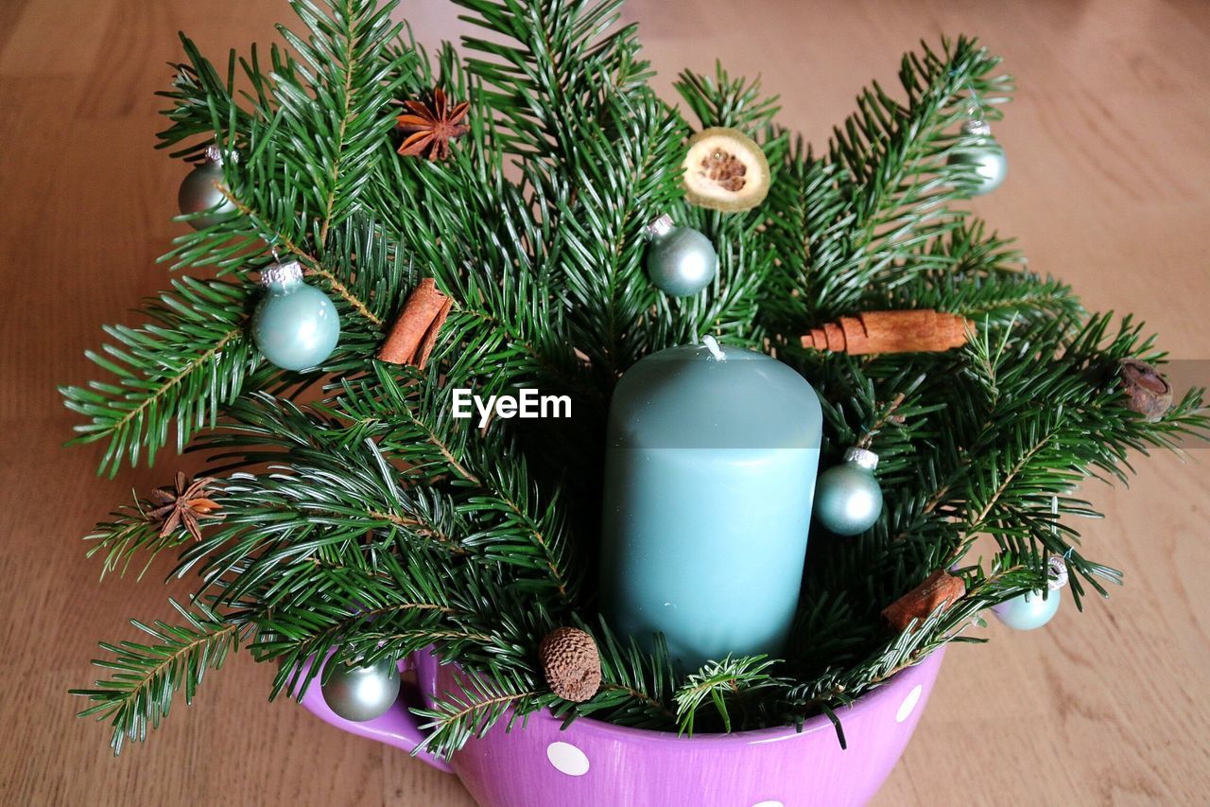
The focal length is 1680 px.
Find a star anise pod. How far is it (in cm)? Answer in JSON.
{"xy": [182, 505], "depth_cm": 46.2}
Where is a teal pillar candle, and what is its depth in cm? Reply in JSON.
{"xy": [707, 499], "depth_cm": 47.0}
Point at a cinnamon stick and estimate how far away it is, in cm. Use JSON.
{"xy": [890, 332], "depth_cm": 55.0}
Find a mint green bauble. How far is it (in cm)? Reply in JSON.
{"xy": [294, 320], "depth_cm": 44.8}
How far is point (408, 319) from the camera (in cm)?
48.6
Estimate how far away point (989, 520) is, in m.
0.511
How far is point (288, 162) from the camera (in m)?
0.453
